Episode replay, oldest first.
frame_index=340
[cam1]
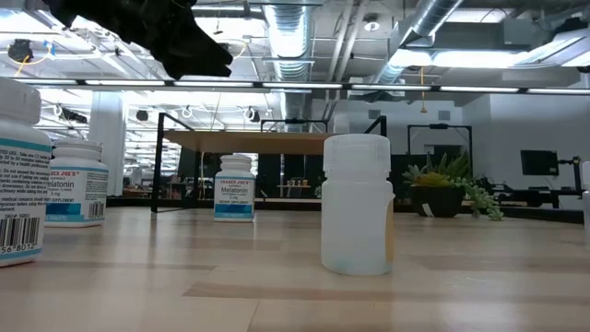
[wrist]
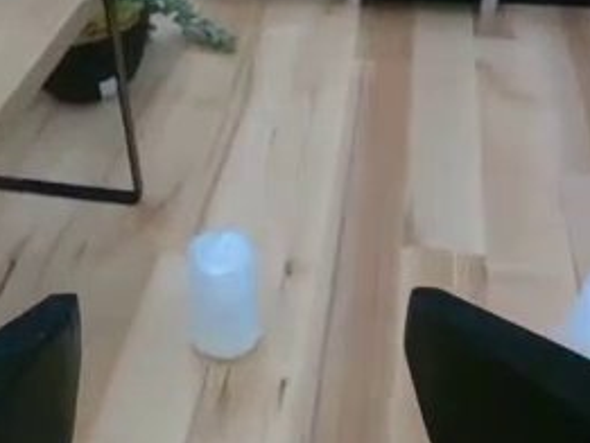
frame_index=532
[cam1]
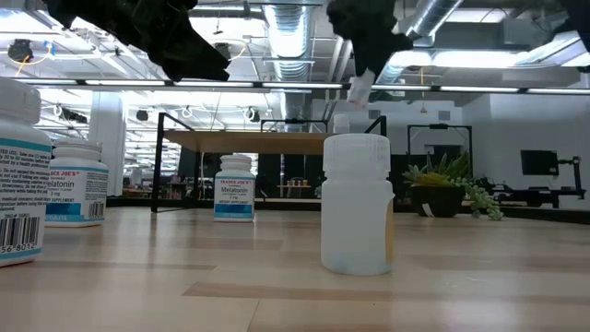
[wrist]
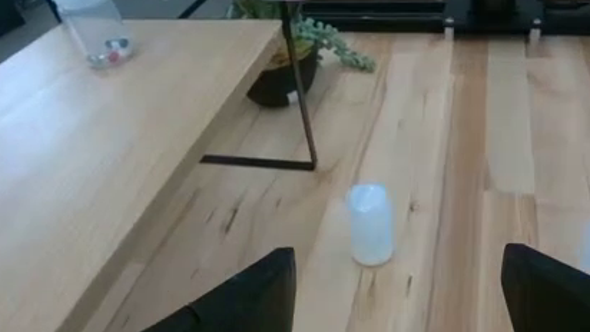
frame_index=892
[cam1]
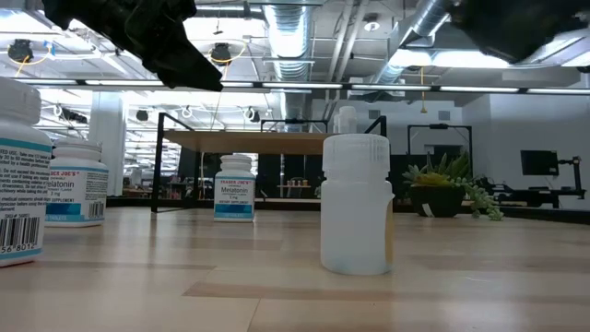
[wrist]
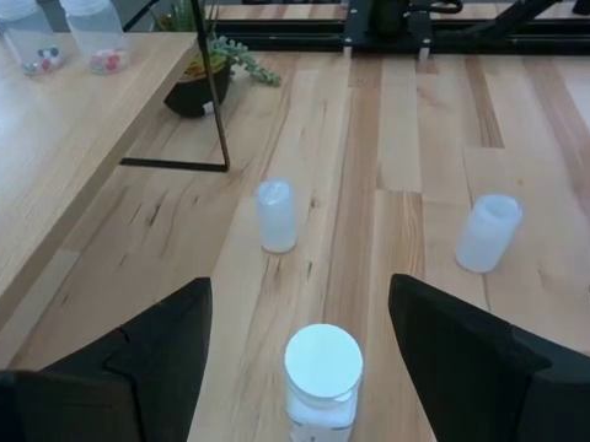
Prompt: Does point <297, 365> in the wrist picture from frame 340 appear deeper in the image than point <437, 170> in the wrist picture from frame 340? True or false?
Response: false

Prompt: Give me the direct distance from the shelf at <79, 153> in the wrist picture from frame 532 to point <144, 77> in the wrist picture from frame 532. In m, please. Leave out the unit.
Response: 0.077

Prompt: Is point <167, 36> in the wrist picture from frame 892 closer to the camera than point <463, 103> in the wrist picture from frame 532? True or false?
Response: true

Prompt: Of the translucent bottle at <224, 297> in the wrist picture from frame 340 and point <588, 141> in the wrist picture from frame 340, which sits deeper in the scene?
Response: point <588, 141> in the wrist picture from frame 340

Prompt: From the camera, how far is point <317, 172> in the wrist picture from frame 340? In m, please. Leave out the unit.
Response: 0.473

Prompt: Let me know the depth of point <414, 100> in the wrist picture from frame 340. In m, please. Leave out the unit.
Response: 0.535

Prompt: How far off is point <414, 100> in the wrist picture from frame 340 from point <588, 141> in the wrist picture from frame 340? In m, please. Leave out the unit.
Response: 0.113

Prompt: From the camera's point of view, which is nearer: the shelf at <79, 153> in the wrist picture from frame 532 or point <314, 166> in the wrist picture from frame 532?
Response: shelf at <79, 153> in the wrist picture from frame 532

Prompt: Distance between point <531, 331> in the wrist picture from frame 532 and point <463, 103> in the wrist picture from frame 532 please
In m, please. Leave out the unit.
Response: 0.444

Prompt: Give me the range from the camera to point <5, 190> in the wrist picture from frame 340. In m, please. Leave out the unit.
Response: 0.450

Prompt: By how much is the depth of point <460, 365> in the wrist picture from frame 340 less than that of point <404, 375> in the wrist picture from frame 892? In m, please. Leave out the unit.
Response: 0.188

